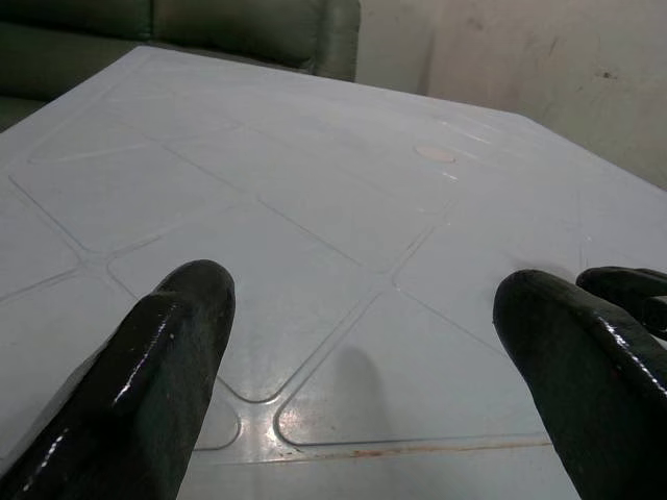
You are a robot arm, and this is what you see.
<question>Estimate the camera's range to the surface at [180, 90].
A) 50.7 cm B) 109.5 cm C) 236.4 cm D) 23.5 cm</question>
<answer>A</answer>
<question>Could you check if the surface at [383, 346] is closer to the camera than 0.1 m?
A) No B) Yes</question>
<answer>A</answer>
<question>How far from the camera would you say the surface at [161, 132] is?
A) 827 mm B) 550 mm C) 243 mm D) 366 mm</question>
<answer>D</answer>
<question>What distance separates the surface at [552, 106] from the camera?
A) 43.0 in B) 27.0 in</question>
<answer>A</answer>
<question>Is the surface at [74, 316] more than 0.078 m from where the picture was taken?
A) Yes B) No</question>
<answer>A</answer>
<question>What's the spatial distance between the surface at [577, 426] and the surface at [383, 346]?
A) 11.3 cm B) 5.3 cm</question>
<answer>A</answer>
